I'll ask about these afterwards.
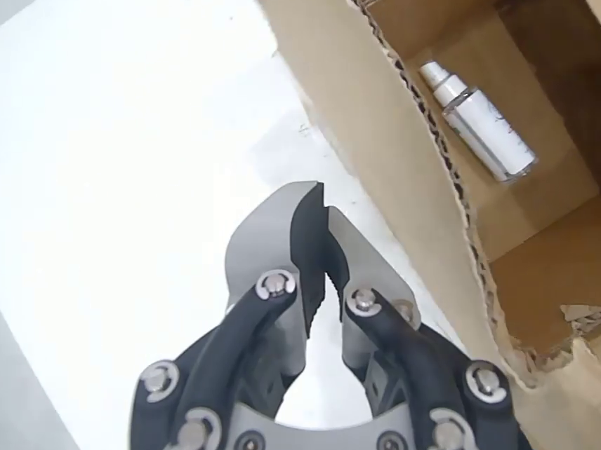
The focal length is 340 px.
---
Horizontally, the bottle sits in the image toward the right.
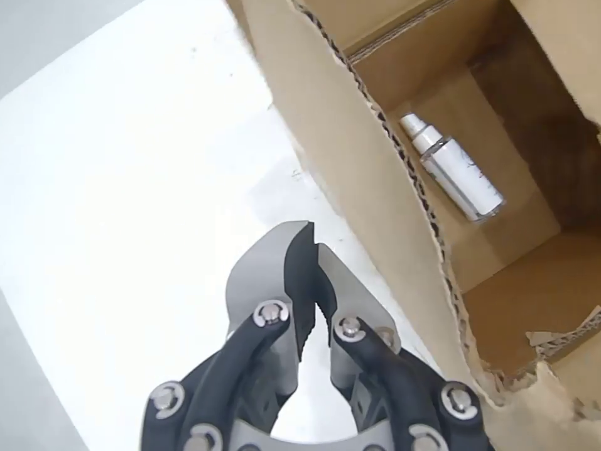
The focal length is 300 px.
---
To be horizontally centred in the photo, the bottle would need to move left.
